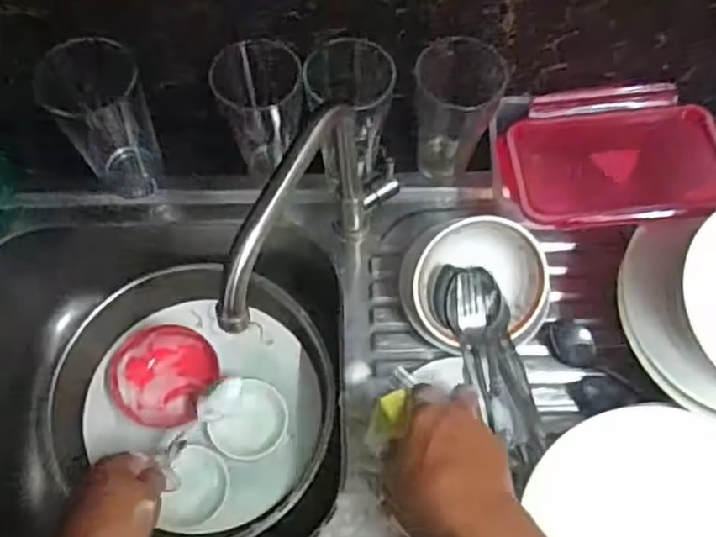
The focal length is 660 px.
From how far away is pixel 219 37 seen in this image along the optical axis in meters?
0.597

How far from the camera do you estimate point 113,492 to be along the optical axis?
19.67 inches

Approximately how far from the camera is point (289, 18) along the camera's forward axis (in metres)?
0.587

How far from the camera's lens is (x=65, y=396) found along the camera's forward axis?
0.702m

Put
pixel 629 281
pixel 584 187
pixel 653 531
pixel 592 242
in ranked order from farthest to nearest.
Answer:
pixel 592 242 → pixel 584 187 → pixel 629 281 → pixel 653 531

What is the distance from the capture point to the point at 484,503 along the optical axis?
0.446m

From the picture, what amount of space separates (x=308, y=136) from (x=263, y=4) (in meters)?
0.196

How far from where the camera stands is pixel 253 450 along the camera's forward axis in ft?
2.225

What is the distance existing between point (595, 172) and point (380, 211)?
226 mm

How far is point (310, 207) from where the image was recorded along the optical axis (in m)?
0.798

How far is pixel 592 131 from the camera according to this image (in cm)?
66.6

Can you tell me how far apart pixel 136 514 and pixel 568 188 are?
1.573ft

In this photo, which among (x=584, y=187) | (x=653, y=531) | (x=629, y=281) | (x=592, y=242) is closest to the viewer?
(x=653, y=531)

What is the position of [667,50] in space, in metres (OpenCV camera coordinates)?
(0.298, -0.209, 0.638)

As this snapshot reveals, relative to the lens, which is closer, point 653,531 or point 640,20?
point 653,531

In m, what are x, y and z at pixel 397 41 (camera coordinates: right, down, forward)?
(0.036, -0.203, 0.600)

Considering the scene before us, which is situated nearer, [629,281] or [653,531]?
[653,531]

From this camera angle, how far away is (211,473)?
68.2 cm

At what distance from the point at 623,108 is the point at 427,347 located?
1.040 ft

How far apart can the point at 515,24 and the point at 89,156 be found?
0.426 m

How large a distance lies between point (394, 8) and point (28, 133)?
37.4cm

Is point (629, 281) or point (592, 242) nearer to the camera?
point (629, 281)

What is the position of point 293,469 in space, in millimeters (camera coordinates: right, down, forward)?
(-68, 214, 686)
